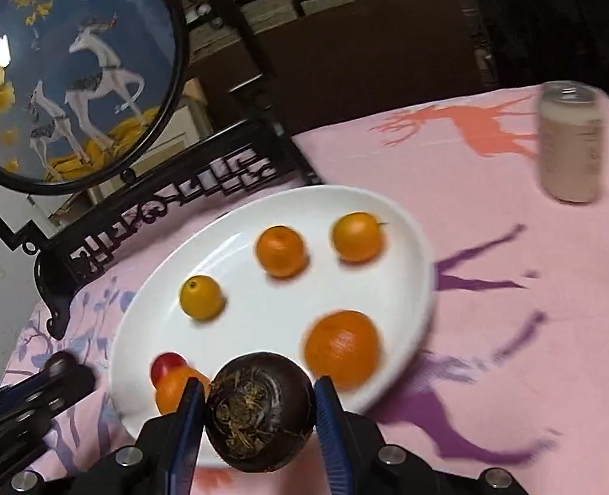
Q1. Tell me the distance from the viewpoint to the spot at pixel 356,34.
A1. about 34.7 inches

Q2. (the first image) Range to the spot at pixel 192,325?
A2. about 11.5 inches

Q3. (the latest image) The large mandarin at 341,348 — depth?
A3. about 7.2 inches

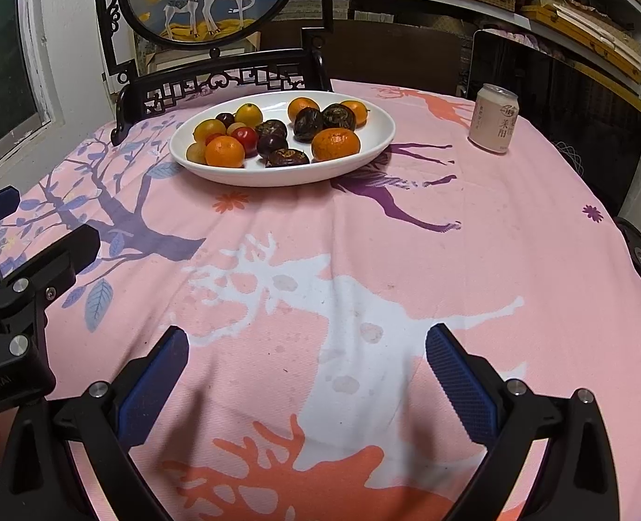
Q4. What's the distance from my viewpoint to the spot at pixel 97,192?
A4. about 10.4 inches

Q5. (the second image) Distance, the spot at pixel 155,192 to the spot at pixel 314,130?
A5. about 7.2 inches

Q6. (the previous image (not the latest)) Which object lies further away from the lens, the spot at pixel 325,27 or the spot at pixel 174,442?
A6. the spot at pixel 325,27

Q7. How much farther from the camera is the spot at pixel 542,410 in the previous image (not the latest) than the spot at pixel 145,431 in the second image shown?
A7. 3.3 inches

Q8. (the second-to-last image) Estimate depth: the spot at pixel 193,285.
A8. about 10.8 inches

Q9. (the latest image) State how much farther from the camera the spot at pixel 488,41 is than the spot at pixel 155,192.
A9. about 15.7 inches

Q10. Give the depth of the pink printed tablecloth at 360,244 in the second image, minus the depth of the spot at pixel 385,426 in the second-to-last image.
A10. 1.2 inches

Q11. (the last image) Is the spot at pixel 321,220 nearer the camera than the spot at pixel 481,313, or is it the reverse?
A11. the spot at pixel 481,313

